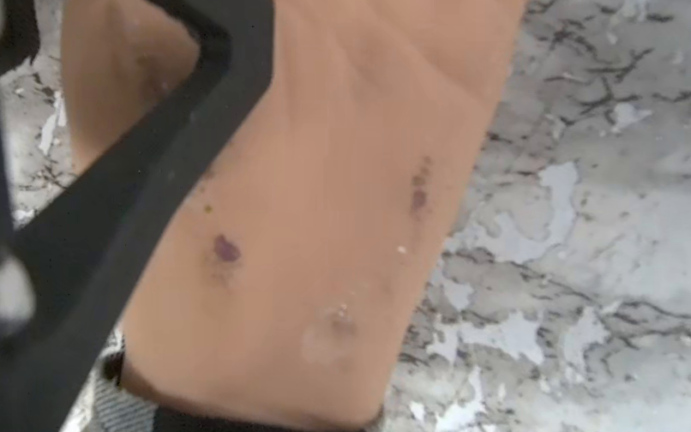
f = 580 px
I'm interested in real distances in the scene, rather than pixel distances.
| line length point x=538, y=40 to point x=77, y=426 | 14.4cm |
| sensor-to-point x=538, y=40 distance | 14.8cm |
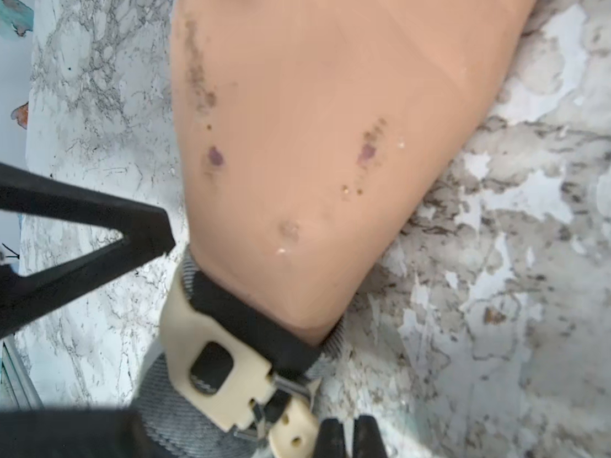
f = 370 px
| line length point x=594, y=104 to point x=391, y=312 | 7.1cm |
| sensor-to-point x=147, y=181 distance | 24.6cm |
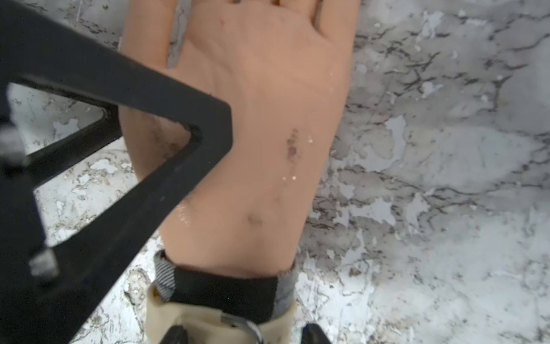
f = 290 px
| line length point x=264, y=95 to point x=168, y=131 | 3.4cm |
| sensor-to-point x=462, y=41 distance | 13.7cm |
